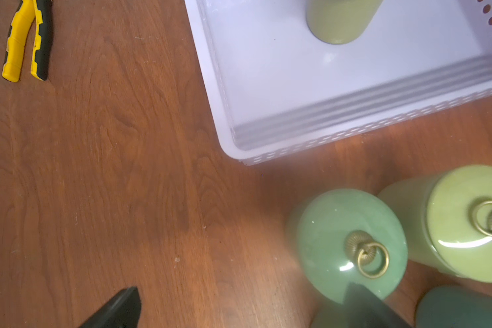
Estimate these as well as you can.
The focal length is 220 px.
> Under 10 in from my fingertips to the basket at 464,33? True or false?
False.
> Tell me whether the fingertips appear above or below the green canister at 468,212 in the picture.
Below.
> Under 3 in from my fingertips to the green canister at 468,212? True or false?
False.
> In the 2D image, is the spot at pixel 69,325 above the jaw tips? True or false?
False.
